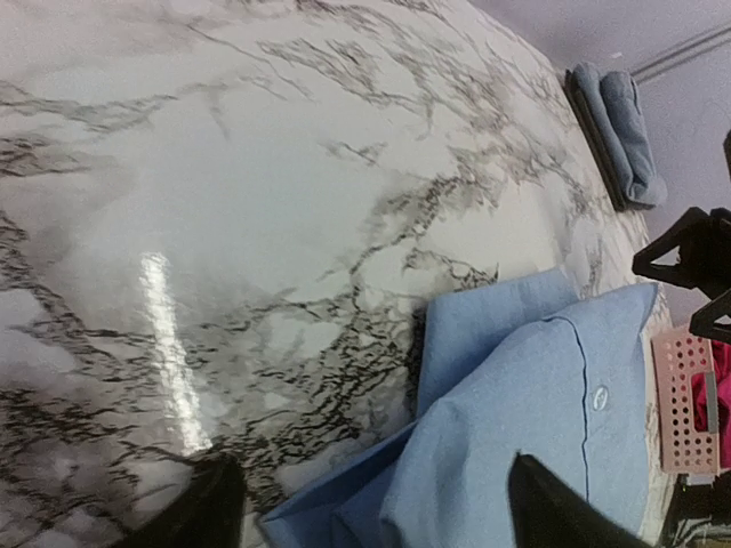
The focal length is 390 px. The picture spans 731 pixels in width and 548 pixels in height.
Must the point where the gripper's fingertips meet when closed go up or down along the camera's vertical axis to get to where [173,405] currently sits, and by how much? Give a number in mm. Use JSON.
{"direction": "up", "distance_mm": 19}

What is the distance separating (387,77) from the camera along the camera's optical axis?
19.0 cm

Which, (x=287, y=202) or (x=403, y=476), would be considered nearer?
(x=403, y=476)

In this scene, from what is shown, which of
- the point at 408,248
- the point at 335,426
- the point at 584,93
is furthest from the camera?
the point at 584,93

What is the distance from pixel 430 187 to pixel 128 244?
13.7cm

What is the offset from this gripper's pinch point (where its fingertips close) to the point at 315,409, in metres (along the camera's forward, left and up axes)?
(0.026, 0.019, 0.012)

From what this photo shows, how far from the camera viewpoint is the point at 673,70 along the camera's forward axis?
0.524m

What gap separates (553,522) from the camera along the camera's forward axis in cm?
6.4

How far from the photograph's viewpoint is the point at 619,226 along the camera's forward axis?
1.400ft

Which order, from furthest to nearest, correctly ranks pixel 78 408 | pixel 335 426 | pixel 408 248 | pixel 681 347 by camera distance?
pixel 681 347, pixel 408 248, pixel 335 426, pixel 78 408

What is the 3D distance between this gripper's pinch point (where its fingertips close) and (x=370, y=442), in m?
0.036

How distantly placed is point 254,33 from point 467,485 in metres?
0.198

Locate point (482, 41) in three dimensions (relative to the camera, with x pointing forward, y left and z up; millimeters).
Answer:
(301, -102, 223)

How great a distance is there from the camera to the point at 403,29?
8.57 inches

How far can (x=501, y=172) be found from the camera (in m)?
0.239

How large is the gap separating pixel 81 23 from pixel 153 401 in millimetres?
137

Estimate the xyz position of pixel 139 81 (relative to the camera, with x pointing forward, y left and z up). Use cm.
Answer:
(10.5, 8.1, 7.0)

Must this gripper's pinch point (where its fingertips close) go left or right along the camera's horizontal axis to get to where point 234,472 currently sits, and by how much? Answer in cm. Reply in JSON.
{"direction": "left", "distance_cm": 3.8}

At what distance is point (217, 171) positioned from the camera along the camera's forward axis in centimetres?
11.7

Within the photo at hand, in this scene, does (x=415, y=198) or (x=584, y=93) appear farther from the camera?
(x=584, y=93)

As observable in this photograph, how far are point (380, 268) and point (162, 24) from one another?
0.442 ft

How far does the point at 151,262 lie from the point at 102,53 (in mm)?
82

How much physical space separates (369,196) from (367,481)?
0.110 m

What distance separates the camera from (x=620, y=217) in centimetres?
44.4

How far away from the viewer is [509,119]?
0.911 ft

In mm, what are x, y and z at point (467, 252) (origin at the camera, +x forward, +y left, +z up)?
(190, -48, 15)
